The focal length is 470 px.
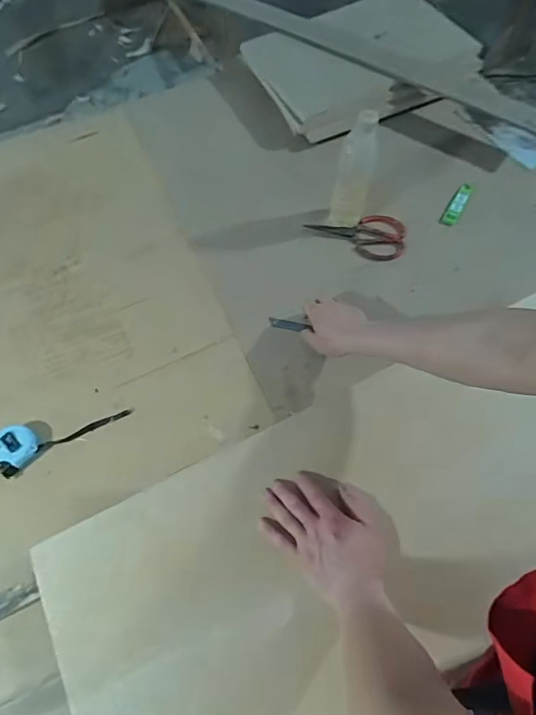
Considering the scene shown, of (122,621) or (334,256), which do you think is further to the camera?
(334,256)

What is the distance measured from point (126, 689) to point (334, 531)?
317 millimetres

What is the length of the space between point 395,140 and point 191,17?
3.825 ft

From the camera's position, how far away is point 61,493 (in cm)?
68.6

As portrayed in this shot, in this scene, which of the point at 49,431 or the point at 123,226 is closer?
the point at 49,431

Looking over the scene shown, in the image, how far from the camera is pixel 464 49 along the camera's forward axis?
90.5 centimetres

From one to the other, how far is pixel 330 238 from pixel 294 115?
27.9 cm

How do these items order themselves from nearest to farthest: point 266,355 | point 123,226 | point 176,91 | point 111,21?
point 266,355
point 123,226
point 176,91
point 111,21

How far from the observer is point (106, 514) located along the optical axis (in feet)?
2.136

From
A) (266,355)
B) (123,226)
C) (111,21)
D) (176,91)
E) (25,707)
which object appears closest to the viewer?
(25,707)

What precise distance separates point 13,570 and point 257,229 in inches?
26.11

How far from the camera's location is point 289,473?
726 mm

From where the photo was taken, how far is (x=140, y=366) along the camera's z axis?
2.549 ft

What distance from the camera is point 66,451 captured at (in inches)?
28.14

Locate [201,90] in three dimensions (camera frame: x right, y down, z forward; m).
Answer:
(-0.143, -0.569, 1.004)

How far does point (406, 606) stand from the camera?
58.2 cm

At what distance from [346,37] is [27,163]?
2.118 ft

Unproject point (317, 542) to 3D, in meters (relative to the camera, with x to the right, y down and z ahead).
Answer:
(0.061, 0.229, 0.574)

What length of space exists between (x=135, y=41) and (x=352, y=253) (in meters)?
1.433

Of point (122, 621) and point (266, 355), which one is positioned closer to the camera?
point (122, 621)

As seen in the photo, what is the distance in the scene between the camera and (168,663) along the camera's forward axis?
57.7 centimetres

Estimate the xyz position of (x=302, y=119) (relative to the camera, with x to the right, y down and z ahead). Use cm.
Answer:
(6.9, -47.6, 94.1)

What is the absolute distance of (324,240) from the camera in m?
0.863
